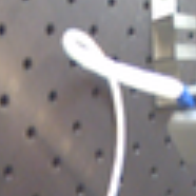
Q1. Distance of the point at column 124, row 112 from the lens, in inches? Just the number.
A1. 10.1

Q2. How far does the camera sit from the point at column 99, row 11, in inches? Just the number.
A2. 9.7

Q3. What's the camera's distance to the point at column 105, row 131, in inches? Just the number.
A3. 9.7

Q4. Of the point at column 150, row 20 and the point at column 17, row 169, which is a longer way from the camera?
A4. point at column 150, row 20

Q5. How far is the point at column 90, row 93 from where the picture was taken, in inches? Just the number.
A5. 9.4

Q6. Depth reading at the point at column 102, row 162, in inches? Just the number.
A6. 9.6

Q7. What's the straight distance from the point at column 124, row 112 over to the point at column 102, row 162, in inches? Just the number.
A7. 1.4

